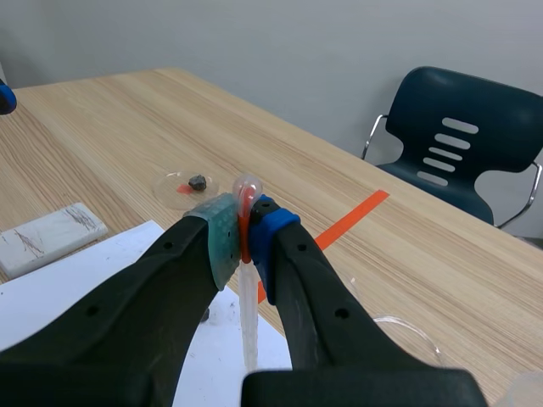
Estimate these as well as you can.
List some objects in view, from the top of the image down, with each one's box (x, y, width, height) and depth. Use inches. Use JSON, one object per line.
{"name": "dark green chair", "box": [361, 67, 182, 161], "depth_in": 42.1}
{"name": "clear petri dish", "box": [153, 170, 66, 40], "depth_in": 18.6}
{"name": "dark gray rock", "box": [188, 175, 19, 16], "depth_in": 18.3}
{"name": "orange tape strip", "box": [176, 184, 18, 10], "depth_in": 18.8}
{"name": "orange tape strip", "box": [258, 190, 131, 114], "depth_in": 17.5}
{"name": "white rectangular block", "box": [0, 203, 108, 77], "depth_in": 13.4}
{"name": "white paper sheet", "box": [0, 221, 290, 186], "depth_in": 11.1}
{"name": "clear petri dish", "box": [373, 315, 72, 52], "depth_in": 13.4}

